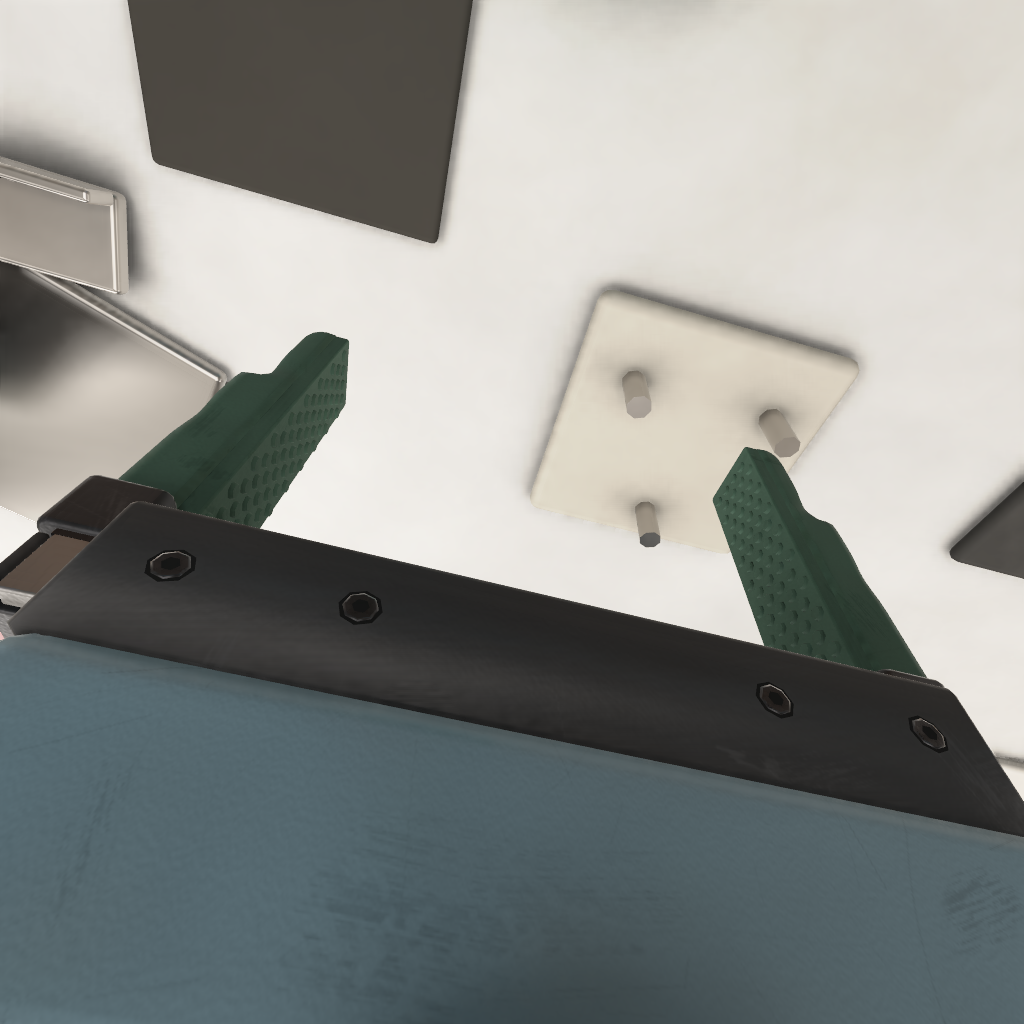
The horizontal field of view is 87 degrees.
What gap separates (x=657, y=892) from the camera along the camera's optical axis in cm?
4.5

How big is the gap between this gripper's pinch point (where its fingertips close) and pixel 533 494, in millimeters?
283

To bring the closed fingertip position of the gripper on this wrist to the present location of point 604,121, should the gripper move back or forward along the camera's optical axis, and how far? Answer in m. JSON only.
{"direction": "forward", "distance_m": 0.138}

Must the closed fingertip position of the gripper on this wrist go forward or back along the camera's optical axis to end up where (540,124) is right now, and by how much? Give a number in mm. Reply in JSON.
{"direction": "forward", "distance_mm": 141}

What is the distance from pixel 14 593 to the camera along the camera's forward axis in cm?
6.3

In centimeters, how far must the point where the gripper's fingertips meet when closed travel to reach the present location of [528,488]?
29.7

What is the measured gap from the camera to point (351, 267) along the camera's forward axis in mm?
347

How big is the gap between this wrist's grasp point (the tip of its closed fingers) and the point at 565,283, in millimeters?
228

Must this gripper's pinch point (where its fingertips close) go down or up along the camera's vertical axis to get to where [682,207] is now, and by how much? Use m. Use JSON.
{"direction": "up", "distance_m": 0.152}

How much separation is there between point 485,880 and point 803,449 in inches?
16.10

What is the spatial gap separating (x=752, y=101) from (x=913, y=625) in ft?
1.561

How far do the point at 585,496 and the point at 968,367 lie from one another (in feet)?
0.878

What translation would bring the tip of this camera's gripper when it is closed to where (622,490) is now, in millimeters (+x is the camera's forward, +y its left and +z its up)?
(268, -77, -8)

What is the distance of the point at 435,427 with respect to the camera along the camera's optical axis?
41.7 cm

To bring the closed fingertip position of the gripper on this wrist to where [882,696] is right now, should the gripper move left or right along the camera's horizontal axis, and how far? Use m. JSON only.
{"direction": "right", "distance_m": 0.039}

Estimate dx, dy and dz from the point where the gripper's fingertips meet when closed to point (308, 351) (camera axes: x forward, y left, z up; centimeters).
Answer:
(-2.3, 5.7, 1.4)

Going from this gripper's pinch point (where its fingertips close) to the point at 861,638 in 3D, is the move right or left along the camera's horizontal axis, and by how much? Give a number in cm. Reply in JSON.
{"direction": "right", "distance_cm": 5.4}

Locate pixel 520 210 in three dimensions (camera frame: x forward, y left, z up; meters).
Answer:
(0.318, -0.005, 0.179)

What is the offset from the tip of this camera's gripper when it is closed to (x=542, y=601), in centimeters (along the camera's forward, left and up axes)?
(-8.3, 0.5, -3.6)

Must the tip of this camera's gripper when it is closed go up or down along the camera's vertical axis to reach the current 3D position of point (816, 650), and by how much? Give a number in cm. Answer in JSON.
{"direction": "down", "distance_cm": 5.1}
